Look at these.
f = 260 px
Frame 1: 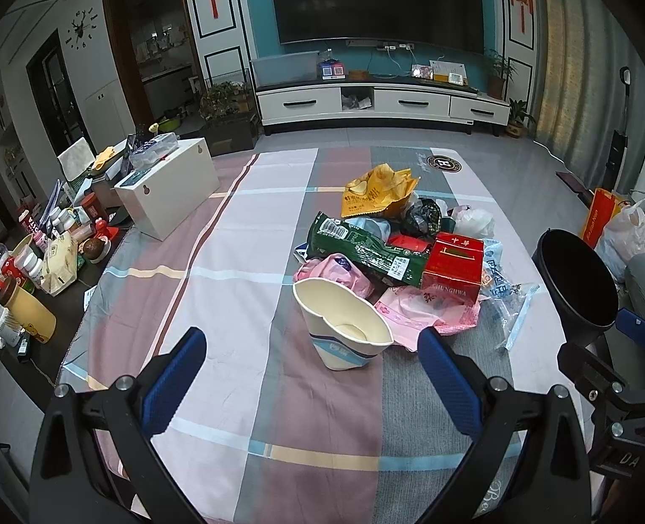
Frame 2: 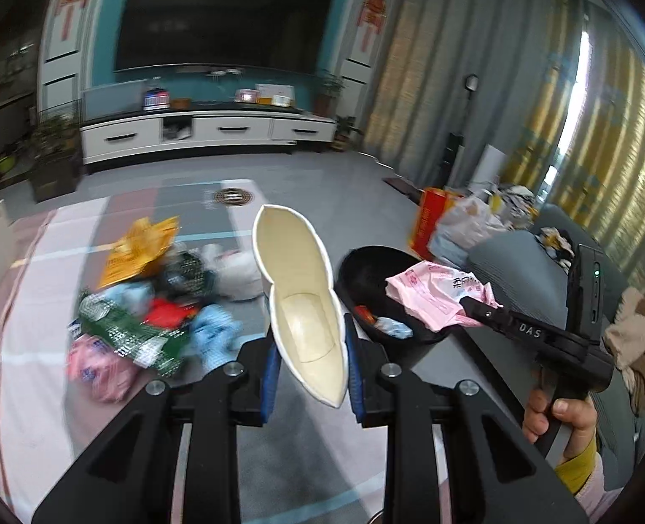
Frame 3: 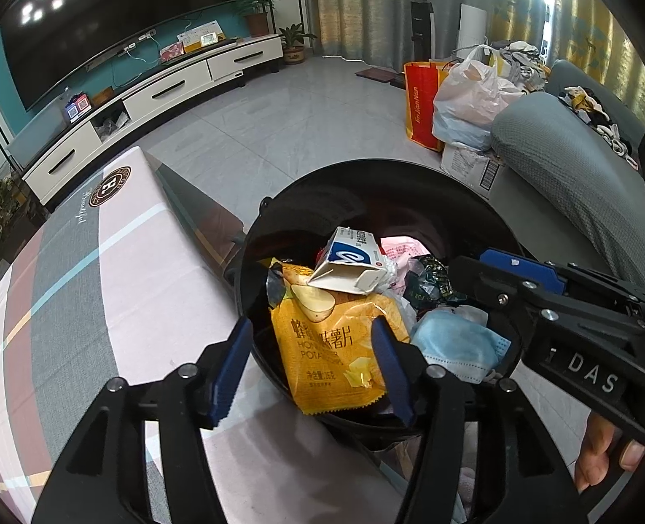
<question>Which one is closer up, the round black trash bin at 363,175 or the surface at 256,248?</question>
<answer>The surface at 256,248.</answer>
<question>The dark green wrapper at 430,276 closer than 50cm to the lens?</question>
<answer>Yes.</answer>
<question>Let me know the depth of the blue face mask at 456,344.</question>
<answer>Approximately 14.2cm.</answer>
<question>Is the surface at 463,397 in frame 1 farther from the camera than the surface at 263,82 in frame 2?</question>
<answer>No.</answer>
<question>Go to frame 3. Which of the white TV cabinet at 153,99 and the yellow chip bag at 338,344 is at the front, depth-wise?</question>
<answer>The yellow chip bag.</answer>
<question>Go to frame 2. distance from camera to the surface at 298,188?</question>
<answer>Approximately 158.2cm.</answer>
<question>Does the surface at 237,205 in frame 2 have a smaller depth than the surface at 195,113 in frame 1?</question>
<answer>Yes.</answer>
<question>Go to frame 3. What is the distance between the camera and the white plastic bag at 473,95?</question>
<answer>Approximately 54.0cm.</answer>
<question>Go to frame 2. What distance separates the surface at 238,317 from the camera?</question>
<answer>Approximately 30.7cm.</answer>
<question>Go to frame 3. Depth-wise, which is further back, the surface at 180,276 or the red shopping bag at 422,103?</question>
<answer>The red shopping bag at 422,103.</answer>
